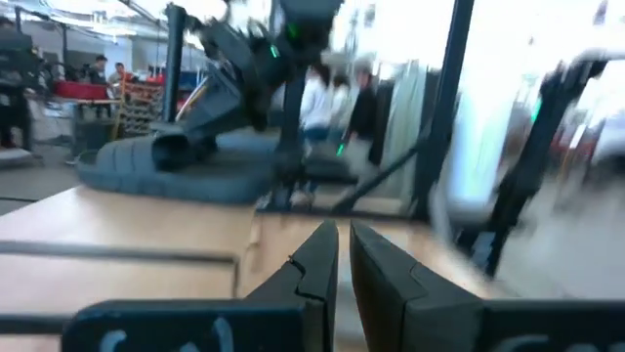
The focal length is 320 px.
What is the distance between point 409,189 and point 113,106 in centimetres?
383.7

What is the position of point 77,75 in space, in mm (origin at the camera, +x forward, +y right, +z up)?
(3579, -2720, 1183)

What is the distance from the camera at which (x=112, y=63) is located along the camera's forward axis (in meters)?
3.684

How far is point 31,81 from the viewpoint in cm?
330.9

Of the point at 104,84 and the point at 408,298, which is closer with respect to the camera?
the point at 408,298

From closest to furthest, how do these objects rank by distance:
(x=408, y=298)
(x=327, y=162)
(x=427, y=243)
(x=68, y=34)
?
(x=408, y=298) < (x=427, y=243) < (x=327, y=162) < (x=68, y=34)

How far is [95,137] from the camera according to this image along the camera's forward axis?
3428mm

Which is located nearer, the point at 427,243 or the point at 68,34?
the point at 427,243

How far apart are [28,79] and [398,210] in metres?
4.230

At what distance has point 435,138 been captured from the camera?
0.713 m

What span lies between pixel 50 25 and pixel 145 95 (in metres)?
1.226

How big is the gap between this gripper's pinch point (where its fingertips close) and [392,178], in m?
0.691

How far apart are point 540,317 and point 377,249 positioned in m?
0.047

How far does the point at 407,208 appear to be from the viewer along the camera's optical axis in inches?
30.67

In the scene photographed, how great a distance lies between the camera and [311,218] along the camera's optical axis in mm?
694

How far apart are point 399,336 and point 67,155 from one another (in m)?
4.341

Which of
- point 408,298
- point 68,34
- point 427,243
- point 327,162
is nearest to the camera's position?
point 408,298

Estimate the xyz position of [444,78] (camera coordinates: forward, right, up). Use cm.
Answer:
(68.2, 28.1, 21.8)

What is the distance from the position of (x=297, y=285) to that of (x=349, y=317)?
0.993ft

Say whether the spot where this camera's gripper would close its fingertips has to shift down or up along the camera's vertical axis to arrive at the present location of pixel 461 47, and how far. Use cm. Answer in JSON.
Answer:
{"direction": "up", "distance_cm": 29.8}

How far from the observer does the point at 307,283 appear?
6.3 cm

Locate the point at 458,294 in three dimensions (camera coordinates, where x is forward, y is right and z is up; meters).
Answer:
(0.059, 0.027, -0.022)

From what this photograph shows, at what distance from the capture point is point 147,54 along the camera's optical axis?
3750 mm

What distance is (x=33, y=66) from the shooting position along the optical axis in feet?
10.810

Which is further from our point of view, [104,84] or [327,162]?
[104,84]

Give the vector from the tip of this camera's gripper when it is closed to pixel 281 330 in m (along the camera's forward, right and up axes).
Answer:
(-0.075, -0.014, 0.002)

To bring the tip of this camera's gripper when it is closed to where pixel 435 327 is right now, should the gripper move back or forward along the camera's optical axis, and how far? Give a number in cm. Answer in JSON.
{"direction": "back", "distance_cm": 6.3}
